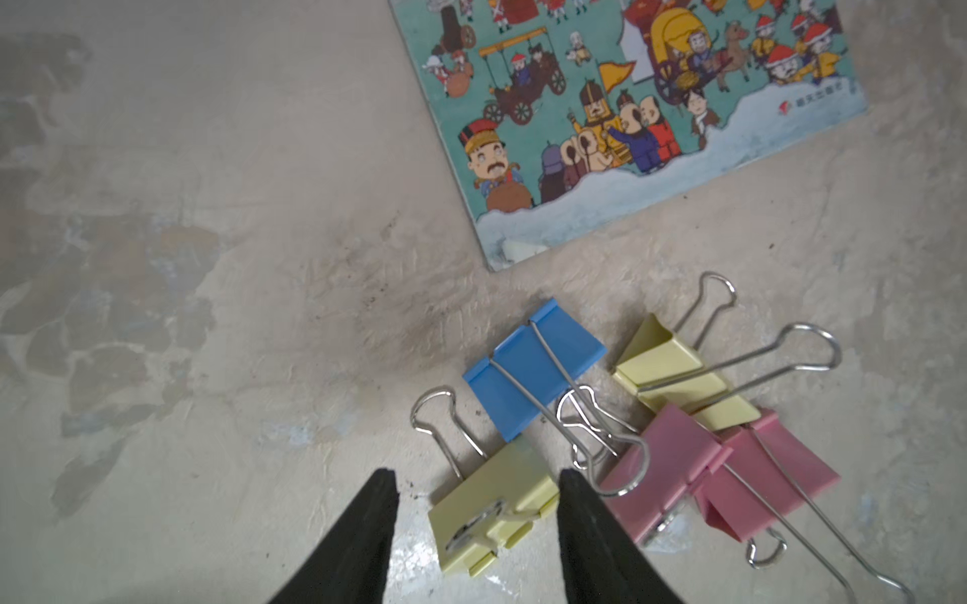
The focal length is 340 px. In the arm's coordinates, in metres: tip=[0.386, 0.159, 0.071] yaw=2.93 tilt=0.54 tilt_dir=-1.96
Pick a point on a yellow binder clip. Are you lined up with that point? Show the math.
Yellow binder clip: at (493, 515)
Where the gripper would land: (466, 430)
Gap right in the picture ≈ 0.009 m
Gap up in the picture ≈ -0.024 m
Picture right, in the arm's axes = (cos(yaw), sin(yaw)) = (cos(2.93), sin(2.93)) = (-0.978, 0.210)
Picture up, in the arm's axes = (-sin(yaw), cos(yaw)) = (-0.210, -0.978)
Move = gap right * picture right + gap up * picture up = 0.009 * (-0.978, 0.210) + (-0.024) * (-0.210, -0.978) = (-0.004, 0.025) m
Goal = tip + move = (0.386, 0.159) + (-0.004, 0.025) = (0.382, 0.184) m
Length of the move = sqrt((-0.004)^2 + 0.025^2) = 0.025 m
Lined up (within 0.02 m)? 0.025 >= 0.02, so no
